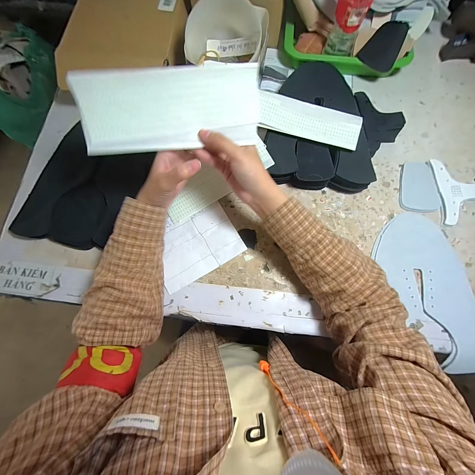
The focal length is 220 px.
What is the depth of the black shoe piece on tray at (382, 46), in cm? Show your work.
Endpoints: (406, 22), (368, 67)
True size ≈ 11.7 cm
Apparent size = √((406 - 368)² + (67 - 22)²) = 59 px
Distance from the camera = focal length · true size / apparent size = 220 · 11.7 / 59 = 43.6 cm
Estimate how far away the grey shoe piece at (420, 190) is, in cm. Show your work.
Endpoints: (421, 162), (421, 212)
True size ≈ 9.3 cm
Apparent size = 212 - 162 = 50 px
Distance from the camera = focal length · true size / apparent size = 220 · 9.3 / 50 = 40.9 cm
